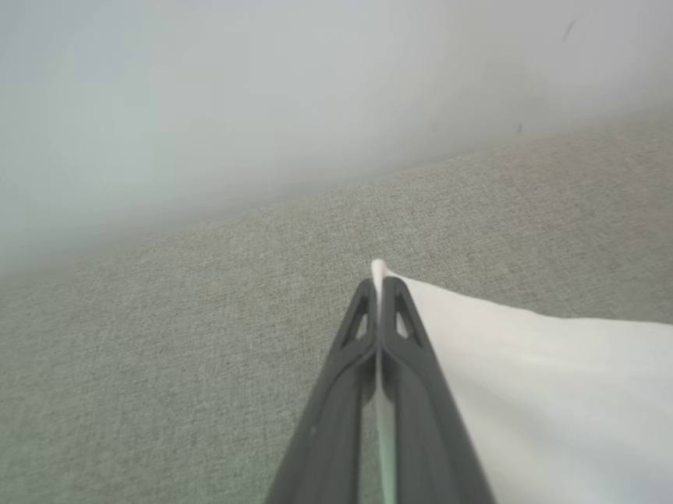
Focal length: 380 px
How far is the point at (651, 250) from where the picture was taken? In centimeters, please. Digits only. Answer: 14.3
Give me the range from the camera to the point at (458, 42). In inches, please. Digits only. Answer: 11.6
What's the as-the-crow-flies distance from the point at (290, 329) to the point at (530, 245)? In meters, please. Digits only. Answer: 0.109
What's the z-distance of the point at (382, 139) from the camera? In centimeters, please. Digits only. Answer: 34.5
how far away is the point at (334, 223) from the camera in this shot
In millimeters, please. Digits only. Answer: 195
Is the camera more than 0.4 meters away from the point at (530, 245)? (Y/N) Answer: N
